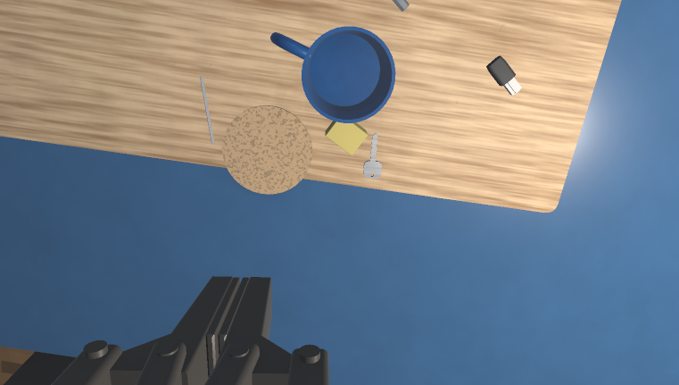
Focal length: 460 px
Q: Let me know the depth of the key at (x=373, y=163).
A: 50.8 centimetres
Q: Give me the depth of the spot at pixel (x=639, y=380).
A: 60.6 centimetres
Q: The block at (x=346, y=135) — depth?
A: 47.0 centimetres
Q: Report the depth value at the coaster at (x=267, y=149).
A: 50.0 centimetres
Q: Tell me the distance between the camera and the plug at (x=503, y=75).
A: 47.6 centimetres
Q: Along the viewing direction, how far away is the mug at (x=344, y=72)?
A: 47.8 centimetres
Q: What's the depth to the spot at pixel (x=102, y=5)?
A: 45.7 centimetres
